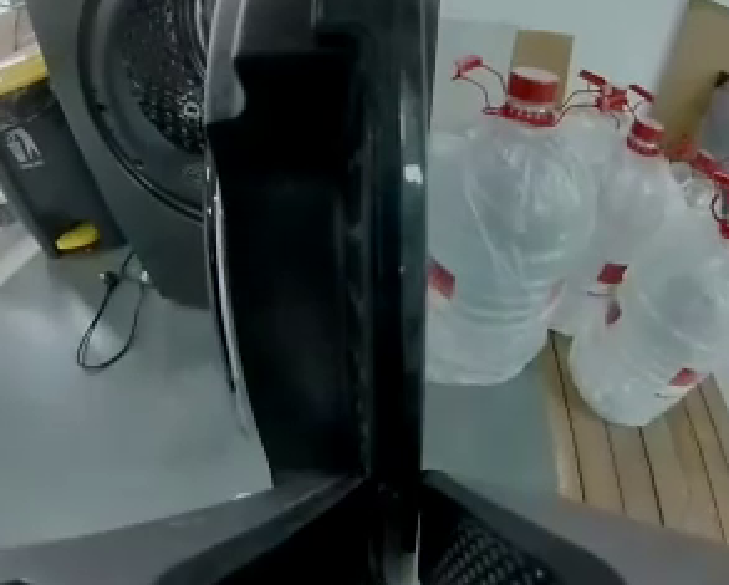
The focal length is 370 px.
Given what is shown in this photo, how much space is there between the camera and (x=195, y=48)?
1.498ft

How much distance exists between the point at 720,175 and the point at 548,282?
0.391 meters

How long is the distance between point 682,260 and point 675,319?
0.327 feet

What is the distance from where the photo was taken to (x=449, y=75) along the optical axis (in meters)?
0.921

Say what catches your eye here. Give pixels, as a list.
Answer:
- door (327,123)

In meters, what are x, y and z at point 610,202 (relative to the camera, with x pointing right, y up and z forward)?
(0.479, 0.177, 0.641)

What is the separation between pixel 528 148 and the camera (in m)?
0.428

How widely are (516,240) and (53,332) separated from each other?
1.053 m

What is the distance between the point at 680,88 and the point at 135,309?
5.901 feet

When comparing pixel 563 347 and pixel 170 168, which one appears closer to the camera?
pixel 170 168

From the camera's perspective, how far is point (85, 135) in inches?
21.41

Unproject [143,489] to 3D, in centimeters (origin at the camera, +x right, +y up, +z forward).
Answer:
(-40.6, -35.4, 59.4)

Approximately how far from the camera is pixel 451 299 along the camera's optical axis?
58.8 centimetres

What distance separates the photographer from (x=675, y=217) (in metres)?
0.558

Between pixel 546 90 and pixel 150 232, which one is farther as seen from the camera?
pixel 150 232

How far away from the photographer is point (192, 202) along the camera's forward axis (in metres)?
0.642

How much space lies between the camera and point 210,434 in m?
0.670

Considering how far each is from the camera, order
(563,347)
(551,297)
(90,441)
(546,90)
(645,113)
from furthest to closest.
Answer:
1. (645,113)
2. (563,347)
3. (90,441)
4. (551,297)
5. (546,90)
